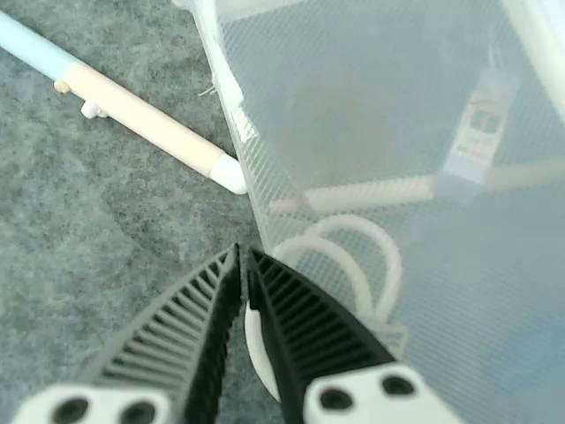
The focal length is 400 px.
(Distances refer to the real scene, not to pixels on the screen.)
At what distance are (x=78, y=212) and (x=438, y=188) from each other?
0.15 metres

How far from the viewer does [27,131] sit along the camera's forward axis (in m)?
0.18

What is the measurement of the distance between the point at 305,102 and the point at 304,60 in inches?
0.78

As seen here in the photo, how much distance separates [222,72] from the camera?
0.18 metres

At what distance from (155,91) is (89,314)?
0.10 m

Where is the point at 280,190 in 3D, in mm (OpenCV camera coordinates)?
(-1, -11, 173)

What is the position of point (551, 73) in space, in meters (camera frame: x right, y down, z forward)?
(0.121, -0.064, 0.178)

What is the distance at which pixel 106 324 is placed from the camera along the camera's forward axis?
16.8cm

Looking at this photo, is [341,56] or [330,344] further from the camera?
[341,56]

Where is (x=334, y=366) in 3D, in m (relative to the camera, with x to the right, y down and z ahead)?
(0.011, 0.031, 0.084)

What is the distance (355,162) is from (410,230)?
0.04m

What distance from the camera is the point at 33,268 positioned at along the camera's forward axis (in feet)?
0.57

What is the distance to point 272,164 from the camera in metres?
0.17

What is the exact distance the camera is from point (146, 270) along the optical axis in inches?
6.77

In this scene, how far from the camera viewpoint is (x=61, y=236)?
175 mm

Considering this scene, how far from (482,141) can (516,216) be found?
0.03 m

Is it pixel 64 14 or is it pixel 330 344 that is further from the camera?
pixel 64 14

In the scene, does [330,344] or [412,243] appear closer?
[330,344]

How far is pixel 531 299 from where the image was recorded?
0.506ft

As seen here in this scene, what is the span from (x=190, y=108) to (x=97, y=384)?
137 mm

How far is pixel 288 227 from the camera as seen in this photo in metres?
0.16
